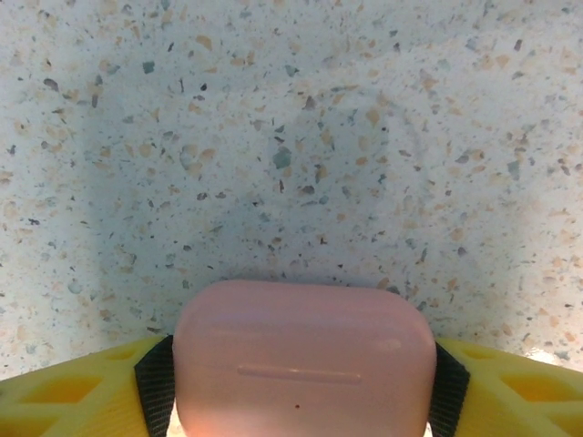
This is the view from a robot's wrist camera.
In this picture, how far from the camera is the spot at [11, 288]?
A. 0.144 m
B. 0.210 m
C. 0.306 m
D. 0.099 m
D

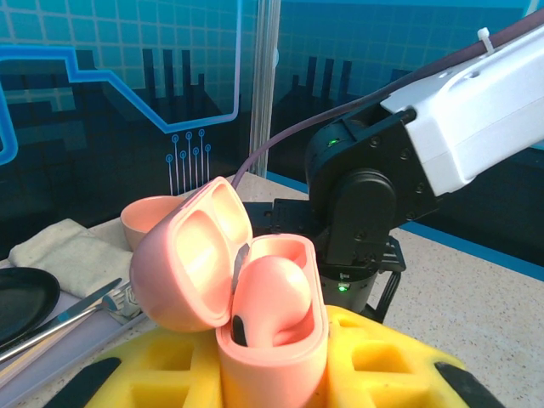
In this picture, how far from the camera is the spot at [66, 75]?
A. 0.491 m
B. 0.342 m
A

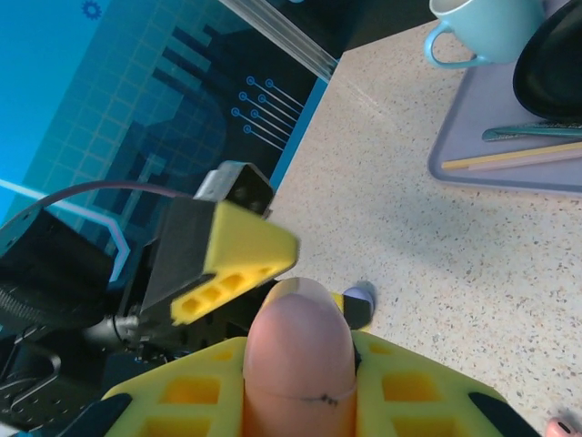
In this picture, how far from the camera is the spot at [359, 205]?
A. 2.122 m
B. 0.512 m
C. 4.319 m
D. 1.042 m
B

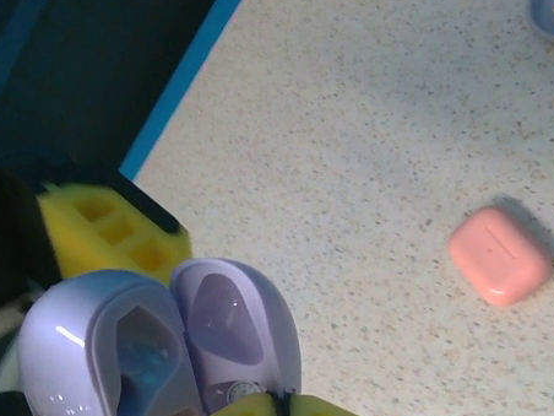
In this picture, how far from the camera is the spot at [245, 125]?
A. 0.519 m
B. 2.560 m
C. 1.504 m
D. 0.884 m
A

